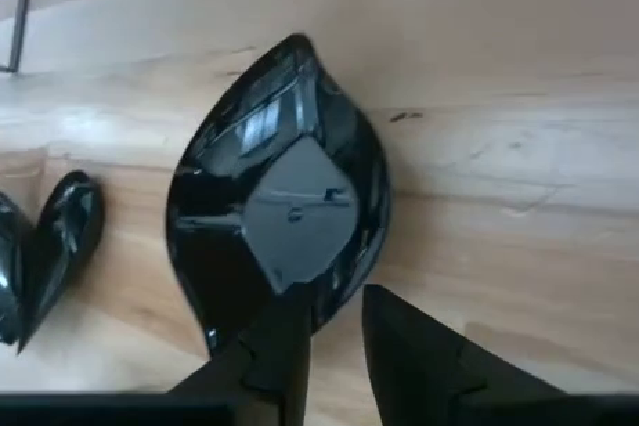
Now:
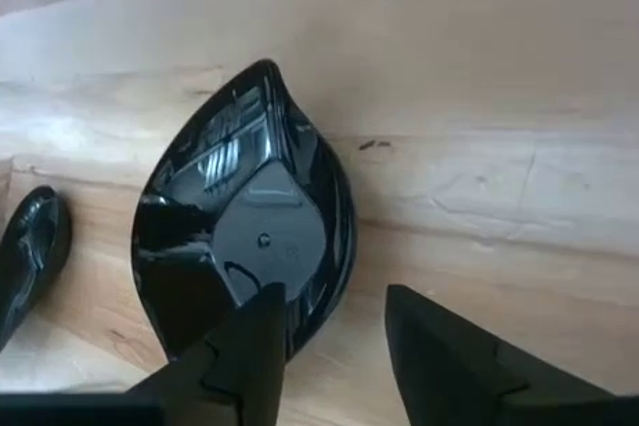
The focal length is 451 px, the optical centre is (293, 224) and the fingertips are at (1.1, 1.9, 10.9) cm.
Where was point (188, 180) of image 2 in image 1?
[226, 147]
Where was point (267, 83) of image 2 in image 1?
[300, 57]
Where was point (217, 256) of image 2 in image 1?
[249, 230]
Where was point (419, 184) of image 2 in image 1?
[452, 153]
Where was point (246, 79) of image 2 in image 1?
[282, 51]
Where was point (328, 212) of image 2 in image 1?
[361, 185]
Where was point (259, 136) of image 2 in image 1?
[293, 105]
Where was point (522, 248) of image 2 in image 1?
[553, 212]
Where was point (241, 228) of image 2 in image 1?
[273, 202]
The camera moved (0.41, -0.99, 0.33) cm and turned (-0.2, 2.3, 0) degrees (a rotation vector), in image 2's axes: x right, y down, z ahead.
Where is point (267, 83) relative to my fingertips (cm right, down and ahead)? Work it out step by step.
In image 1: (300, 57)
Lens distortion: small
With the camera's turn undone = (300, 57) rotated by (0.2, -2.3, 0) degrees = (282, 55)
Disparity in y = 55 − 83 = -28 px
Pixels from centre = 55 − 224 = -169 px
Depth = (focal length × move down − pixels from centre × move ahead) ÷ disparity = (451 × (-0.99) − (-169) × 0.33) ÷ (-28) = (-446.49 − (-55.77)) ÷ (-28) = -390.72 ÷ (-28) = 14.0 cm
Right of the camera = (x − centre x) × depth ÷ focal length = (267 − 293) × 14.0 ÷ 451 = -0.8 cm
Down from the camera = (y − centre y) × depth ÷ focal length = (83 − 224) × 14.0 ÷ 451 = -4.4 cm
Offset = (right, down, depth) − fingertips = (-0.8, -4.4, 14.0) − (1.1, 1.9, 10.9) = (-1.9, -6.3, 3.1) cm
Would the fingertips close on that exact spot? no
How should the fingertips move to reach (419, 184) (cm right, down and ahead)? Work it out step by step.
In image 1: (452, 153)
Lens distortion: small
With the camera's turn undone = (452, 153) rotated by (0.2, -2.3, 0) degrees = (432, 152)
Disparity in y = 152 − 184 = -32 px
Pixels from centre = 152 − 224 = -72 px
Depth = (focal length × move down − pixels from centre × move ahead) ÷ disparity = (451 × (-0.99) − (-72) × 0.33) ÷ (-32) = (-446.49 − (-23.76)) ÷ (-32) = -422.73 ÷ (-32) = 13.2 cm
Right of the camera = (x − centre x) × depth ÷ focal length = (419 − 293) × 13.2 ÷ 451 = 3.7 cm
Down from the camera = (y − centre y) × depth ÷ focal length = (184 − 224) × 13.2 ÷ 451 = -1.2 cm
Offset = (right, down, depth) − fingertips = (3.7, -1.2, 13.2) − (1.1, 1.9, 10.9) = (2.6, -3.1, 2.3) cm
Would the fingertips close on that exact spot? no
